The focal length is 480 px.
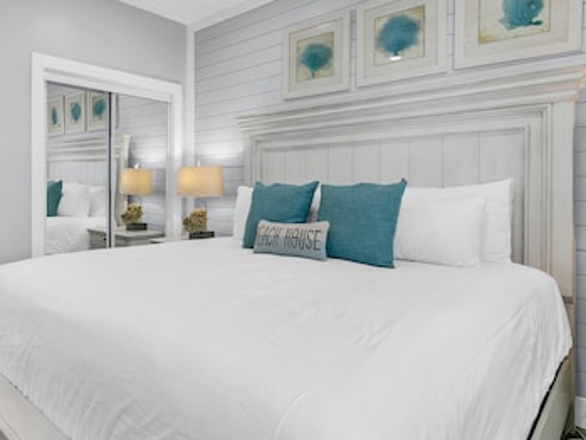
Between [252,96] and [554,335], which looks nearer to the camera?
[554,335]

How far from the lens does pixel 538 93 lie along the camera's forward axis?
2581mm

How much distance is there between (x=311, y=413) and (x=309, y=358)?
0.20 metres

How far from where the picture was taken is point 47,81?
3.23 metres

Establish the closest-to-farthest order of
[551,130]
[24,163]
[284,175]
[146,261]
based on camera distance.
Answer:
1. [146,261]
2. [551,130]
3. [24,163]
4. [284,175]

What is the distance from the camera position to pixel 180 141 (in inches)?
171

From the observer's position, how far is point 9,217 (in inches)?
118

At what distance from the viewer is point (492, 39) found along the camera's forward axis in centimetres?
283

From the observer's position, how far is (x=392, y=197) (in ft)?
8.03

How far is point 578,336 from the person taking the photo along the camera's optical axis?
2633 mm

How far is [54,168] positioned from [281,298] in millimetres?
2603

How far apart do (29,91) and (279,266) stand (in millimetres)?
2282

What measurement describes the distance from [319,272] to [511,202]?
3.87ft

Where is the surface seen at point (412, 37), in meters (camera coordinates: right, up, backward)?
(0.69, 1.11, -3.07)

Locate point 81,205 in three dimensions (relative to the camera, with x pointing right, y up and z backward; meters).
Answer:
(-1.71, 0.11, -3.59)

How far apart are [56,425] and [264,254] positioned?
1405mm

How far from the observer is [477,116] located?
9.21ft

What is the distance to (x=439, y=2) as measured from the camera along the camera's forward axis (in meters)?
2.98

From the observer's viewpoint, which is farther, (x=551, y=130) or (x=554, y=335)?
(x=551, y=130)

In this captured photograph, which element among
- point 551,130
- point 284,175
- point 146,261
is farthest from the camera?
point 284,175

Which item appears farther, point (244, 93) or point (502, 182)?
point (244, 93)

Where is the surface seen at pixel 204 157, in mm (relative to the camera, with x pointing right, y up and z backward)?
(-837, 578, -4298)

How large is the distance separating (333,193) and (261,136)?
1.33m
